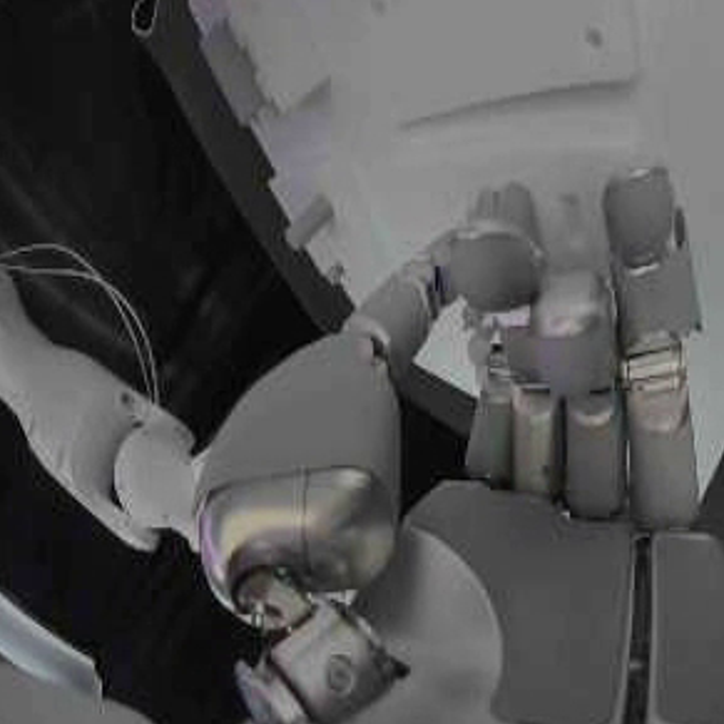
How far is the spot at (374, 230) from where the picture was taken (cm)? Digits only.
22.3
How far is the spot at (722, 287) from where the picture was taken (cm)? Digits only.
6.7
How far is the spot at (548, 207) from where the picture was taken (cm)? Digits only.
10.1
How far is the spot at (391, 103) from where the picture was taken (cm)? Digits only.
12.8
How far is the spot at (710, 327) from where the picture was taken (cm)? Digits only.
8.0
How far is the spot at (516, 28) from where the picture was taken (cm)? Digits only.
6.9
